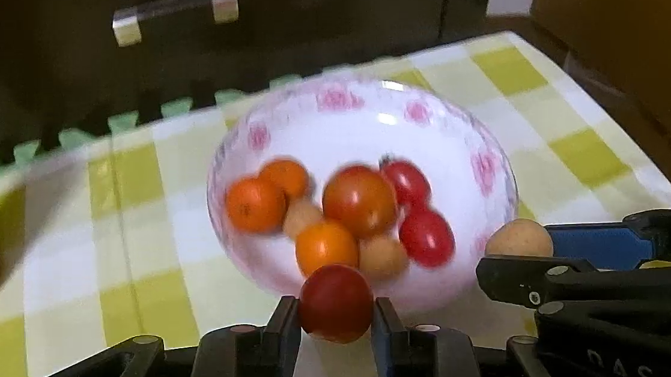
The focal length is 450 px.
- How wide is the big red-orange tomato located at (359, 196), so I know how far to open the claw?
- 0.043 m.
- What does the red tomato located at (336, 302) measure across?
- 0.025 m.
